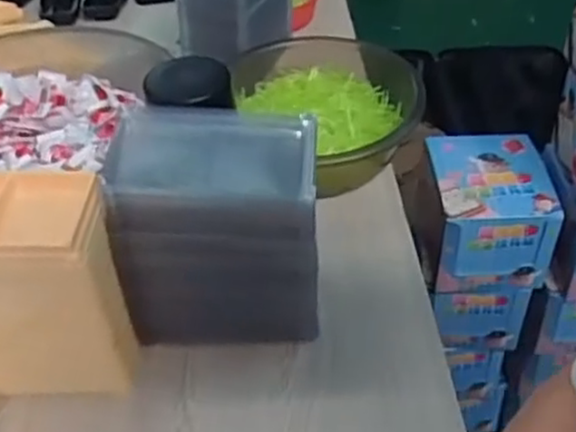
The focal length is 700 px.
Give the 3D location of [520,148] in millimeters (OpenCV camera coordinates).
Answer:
(320, -93, 941)

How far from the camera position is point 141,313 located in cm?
55.3

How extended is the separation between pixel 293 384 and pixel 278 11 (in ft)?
1.723

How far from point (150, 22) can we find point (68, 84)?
27.4cm

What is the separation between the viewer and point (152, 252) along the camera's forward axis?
504 mm

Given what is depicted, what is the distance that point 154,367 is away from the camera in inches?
22.64

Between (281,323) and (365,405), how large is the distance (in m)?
0.088

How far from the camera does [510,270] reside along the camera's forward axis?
897mm

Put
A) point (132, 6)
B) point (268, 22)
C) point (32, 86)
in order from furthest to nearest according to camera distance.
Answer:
point (132, 6) > point (268, 22) > point (32, 86)

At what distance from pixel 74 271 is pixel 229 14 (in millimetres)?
391

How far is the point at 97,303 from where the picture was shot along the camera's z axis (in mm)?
477

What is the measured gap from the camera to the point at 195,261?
510 mm

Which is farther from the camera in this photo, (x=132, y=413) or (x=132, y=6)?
(x=132, y=6)

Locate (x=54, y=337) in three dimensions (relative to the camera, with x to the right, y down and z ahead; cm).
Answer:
(-16.0, 8.3, 50.4)

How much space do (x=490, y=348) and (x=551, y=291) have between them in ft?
0.477

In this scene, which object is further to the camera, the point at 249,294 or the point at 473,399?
the point at 473,399

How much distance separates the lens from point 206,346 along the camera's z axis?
57.7cm

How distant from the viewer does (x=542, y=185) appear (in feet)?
2.872

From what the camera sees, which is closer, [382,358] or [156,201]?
[156,201]

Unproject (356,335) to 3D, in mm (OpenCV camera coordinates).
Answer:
(56, 95, 567)

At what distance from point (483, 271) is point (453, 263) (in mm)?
42

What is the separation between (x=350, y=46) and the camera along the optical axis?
2.563ft

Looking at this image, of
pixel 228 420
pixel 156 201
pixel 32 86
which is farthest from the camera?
pixel 32 86
